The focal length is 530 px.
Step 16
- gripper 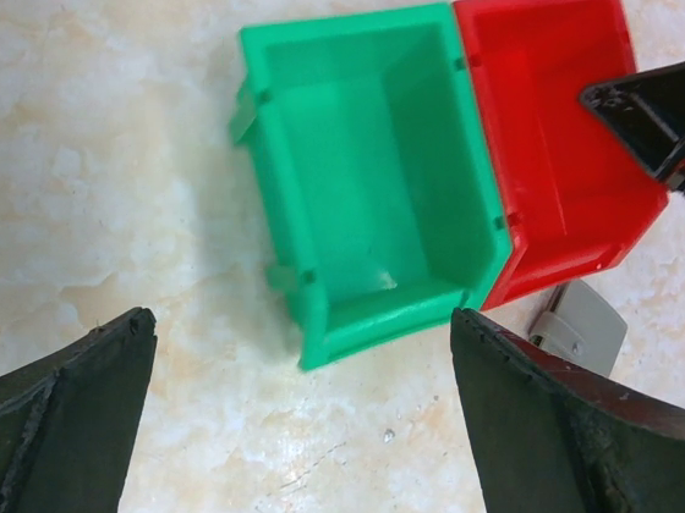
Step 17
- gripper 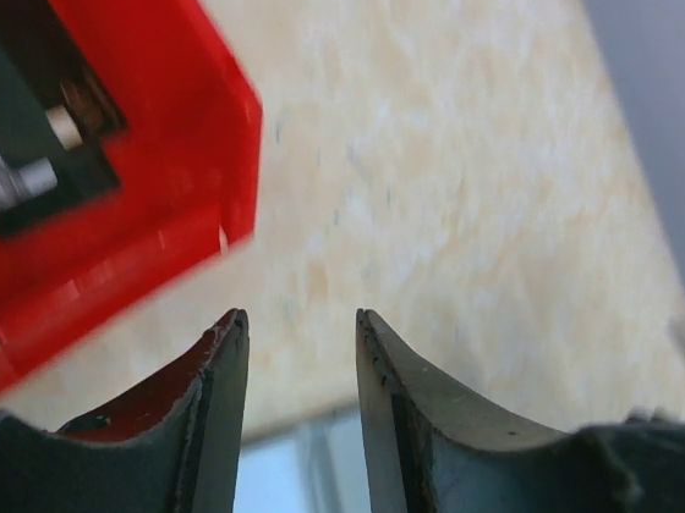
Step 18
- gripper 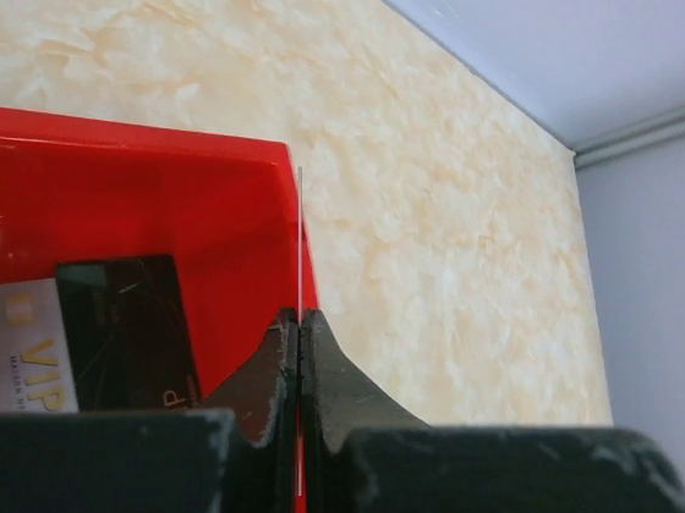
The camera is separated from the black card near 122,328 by 0.216 m.
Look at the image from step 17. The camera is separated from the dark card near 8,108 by 0.196 m.
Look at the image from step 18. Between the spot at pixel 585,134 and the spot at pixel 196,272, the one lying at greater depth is the spot at pixel 585,134.
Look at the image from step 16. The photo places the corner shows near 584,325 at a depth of 0.419 m.
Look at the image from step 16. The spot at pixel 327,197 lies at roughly 0.344 m from the camera.
